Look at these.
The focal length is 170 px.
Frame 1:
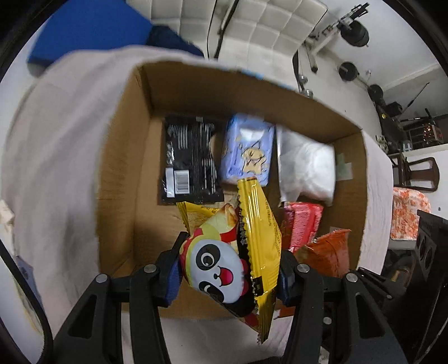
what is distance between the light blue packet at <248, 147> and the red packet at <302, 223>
~13.6 cm

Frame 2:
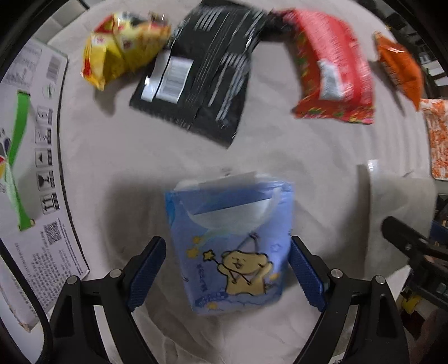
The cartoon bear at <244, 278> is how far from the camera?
~9.6 cm

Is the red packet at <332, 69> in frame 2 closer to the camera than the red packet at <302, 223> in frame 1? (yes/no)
yes

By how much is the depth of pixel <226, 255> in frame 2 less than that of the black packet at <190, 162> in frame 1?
12.6 cm

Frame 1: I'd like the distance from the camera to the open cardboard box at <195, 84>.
~17.1 cm

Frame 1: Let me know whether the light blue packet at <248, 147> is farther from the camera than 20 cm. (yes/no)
yes

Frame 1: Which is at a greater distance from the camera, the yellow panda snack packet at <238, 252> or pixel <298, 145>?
pixel <298, 145>

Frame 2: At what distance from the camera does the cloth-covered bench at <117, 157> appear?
~10.1 cm

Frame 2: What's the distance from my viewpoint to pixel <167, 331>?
~12.2 cm

